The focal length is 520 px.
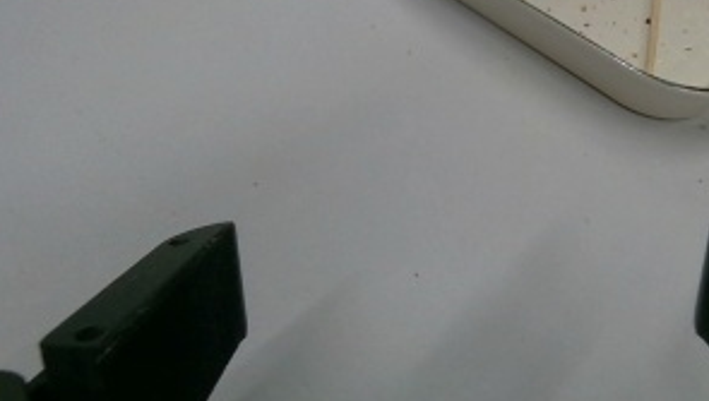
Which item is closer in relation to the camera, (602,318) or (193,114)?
(602,318)

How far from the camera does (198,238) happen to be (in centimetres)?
8.5

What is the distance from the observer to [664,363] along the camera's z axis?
0.378ft

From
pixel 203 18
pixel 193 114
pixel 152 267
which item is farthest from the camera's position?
pixel 203 18

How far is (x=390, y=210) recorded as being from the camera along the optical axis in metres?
0.143

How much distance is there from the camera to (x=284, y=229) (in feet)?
0.458

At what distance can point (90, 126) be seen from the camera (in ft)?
0.530

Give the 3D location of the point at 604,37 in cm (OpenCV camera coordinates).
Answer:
(9.1, -6.0, 18.2)

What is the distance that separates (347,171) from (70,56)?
101 mm

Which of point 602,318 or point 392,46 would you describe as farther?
point 392,46

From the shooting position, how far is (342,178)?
0.489 ft

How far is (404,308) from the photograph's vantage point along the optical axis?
12.6 cm

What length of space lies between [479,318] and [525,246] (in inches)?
0.99

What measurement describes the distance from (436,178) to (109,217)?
87 millimetres

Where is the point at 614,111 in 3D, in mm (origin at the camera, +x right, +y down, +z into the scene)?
(85, -29, 164)

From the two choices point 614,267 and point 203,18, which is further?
point 203,18

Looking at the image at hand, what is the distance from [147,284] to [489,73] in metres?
0.137

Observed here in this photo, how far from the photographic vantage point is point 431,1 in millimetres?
198

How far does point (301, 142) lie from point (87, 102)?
6.6 cm

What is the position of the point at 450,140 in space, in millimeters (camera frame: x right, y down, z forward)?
(29, -18, 157)

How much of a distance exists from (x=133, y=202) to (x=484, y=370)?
0.328 feet

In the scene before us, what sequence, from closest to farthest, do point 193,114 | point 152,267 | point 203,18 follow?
point 152,267 → point 193,114 → point 203,18

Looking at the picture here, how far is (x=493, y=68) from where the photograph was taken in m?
0.176
